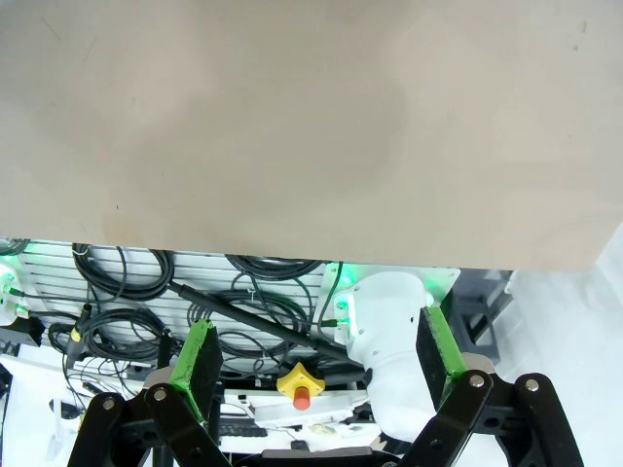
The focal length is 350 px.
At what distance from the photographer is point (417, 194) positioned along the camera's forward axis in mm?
300

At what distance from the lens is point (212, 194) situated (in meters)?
0.289

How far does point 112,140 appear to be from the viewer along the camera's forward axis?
246 millimetres

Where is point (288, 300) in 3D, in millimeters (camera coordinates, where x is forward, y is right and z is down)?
(624, -41, 103)

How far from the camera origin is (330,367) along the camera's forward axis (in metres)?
0.778

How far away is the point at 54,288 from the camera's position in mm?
575

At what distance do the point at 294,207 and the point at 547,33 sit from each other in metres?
0.262

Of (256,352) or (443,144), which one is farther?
(256,352)

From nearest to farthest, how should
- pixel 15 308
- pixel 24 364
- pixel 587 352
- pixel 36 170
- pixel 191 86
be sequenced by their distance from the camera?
pixel 191 86 → pixel 36 170 → pixel 15 308 → pixel 24 364 → pixel 587 352

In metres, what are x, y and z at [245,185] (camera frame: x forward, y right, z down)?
(0.286, -0.054, -0.047)

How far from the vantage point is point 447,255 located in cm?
35.6

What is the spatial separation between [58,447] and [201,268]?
928 millimetres

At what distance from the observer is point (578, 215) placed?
325 millimetres

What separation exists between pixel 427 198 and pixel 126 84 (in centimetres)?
26.7

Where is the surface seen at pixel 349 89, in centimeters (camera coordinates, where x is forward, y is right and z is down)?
(23.4, 2.7, -10.9)

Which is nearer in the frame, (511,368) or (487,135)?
(487,135)

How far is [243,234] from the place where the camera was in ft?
1.060

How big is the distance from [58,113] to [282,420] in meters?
0.801

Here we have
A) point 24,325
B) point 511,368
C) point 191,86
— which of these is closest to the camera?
point 191,86

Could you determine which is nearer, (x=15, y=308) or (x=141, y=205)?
(x=141, y=205)

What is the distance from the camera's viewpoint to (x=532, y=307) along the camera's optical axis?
4.986 ft

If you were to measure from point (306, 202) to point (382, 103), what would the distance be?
10.6 centimetres

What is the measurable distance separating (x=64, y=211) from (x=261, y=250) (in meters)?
0.205
